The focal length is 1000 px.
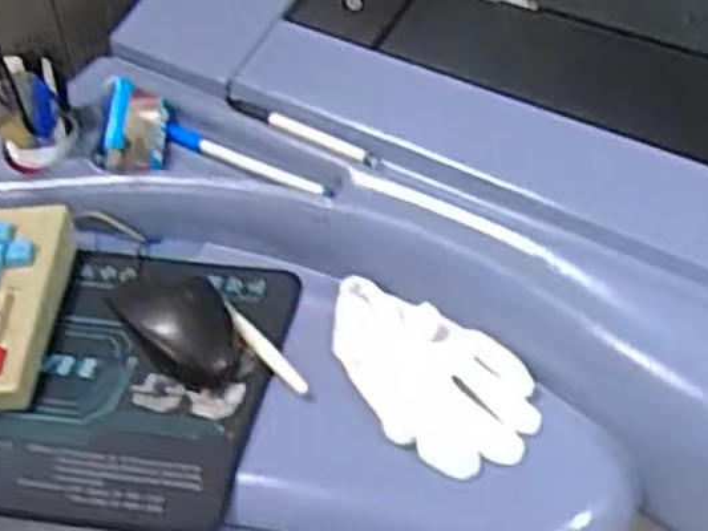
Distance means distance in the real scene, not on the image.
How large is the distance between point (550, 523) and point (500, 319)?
12.9cm

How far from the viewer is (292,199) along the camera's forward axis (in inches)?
26.33

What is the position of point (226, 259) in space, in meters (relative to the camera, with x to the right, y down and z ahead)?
(-0.088, -0.004, 0.695)

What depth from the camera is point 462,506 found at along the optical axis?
541mm

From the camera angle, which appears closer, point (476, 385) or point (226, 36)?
point (476, 385)

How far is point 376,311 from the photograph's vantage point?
2.084 ft

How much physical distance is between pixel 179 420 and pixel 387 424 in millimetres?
122

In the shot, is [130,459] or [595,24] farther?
[595,24]

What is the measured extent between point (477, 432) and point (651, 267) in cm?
13.5

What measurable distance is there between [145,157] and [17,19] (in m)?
0.526

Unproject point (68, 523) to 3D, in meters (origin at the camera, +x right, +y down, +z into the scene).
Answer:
(-0.160, 0.144, 0.562)

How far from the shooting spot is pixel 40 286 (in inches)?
25.25

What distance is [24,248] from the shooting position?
2.150 ft

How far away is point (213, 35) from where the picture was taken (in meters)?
1.193

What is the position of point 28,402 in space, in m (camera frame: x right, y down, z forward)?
(-0.196, 0.083, 0.606)

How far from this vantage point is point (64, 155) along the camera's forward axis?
2.354ft

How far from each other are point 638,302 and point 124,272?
1.108 feet

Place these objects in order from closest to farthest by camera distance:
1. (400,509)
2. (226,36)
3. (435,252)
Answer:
(400,509) < (435,252) < (226,36)

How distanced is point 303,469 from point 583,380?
17.4 cm

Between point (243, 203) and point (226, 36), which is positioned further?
point (226, 36)

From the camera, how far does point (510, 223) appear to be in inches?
23.91

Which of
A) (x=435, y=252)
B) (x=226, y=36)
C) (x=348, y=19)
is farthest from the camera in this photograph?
(x=226, y=36)

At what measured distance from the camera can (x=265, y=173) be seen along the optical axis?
0.677 m
